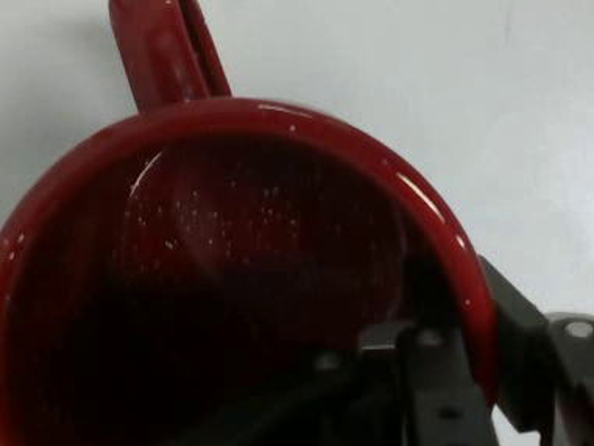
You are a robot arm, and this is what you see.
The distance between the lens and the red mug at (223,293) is 9 in.
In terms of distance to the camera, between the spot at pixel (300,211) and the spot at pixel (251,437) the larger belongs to the spot at pixel (300,211).
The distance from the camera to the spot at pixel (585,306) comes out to 12 in.
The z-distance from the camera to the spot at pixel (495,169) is 11 in.
